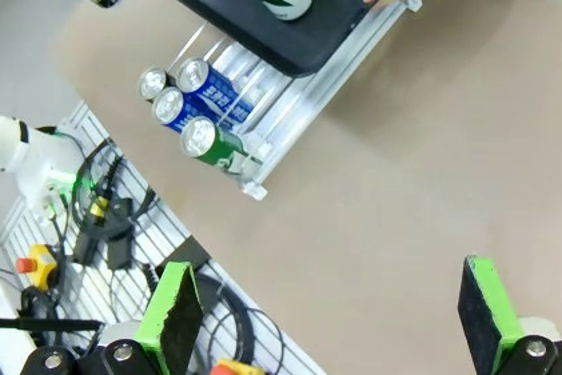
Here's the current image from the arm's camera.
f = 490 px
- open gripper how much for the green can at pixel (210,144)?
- My estimate is 1.9 inches.
